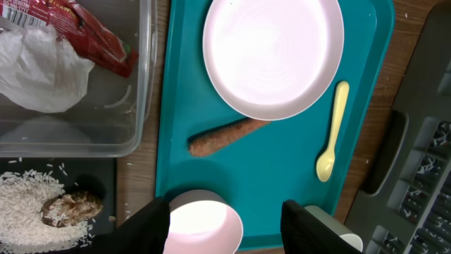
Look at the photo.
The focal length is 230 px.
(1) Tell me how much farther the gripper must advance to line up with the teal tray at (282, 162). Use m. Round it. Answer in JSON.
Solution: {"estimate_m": 0.23}
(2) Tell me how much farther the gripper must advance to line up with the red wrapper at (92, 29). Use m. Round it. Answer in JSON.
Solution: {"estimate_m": 0.17}
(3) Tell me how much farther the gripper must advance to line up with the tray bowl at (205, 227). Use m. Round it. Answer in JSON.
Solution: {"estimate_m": 0.17}
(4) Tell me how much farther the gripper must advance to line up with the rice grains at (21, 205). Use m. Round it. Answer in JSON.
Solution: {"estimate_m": 0.13}
